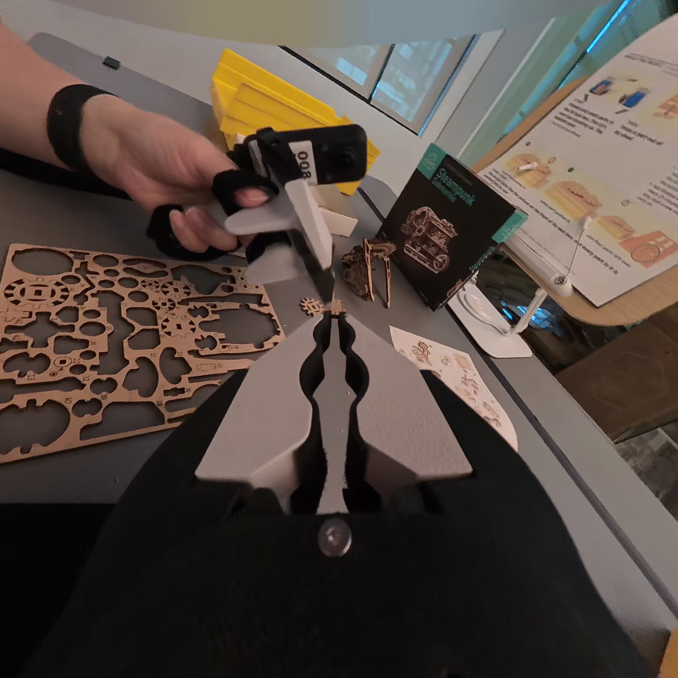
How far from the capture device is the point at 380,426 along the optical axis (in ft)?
0.247

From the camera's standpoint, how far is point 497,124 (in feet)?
9.657

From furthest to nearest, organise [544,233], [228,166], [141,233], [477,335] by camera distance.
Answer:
1. [477,335]
2. [544,233]
3. [141,233]
4. [228,166]

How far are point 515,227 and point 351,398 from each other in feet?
0.991

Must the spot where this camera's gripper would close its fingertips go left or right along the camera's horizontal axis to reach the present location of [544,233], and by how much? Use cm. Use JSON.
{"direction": "right", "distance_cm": 28.1}

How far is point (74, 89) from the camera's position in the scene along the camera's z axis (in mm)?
211

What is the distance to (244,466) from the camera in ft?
0.216

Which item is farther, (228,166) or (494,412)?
(494,412)

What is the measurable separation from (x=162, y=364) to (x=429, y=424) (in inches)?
7.64

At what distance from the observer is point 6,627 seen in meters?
0.097

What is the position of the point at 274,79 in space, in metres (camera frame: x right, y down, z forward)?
(-0.131, -0.530, 0.582)

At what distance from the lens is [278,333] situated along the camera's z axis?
26.8cm

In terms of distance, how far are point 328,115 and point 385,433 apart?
0.805m

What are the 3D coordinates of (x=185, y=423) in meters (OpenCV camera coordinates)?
(-0.041, 0.023, 0.077)

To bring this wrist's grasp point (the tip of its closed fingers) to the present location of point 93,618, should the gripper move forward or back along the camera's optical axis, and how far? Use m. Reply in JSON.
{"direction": "back", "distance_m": 0.109}

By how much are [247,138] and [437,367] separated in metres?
0.308

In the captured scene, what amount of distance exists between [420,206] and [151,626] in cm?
51.2

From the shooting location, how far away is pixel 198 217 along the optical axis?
8.41 inches

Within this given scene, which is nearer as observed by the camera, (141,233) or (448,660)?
(448,660)

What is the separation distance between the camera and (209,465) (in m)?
0.066

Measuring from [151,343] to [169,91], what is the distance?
61.4 centimetres

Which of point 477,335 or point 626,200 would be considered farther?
point 477,335

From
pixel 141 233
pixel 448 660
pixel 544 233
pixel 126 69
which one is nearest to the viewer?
pixel 448 660

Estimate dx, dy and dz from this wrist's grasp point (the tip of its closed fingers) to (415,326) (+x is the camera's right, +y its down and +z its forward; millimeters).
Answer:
(108, -5, 246)

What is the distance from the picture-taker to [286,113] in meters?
0.471

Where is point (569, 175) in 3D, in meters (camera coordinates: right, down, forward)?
(0.315, -0.224, 0.389)

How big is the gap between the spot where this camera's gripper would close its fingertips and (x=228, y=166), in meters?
0.143
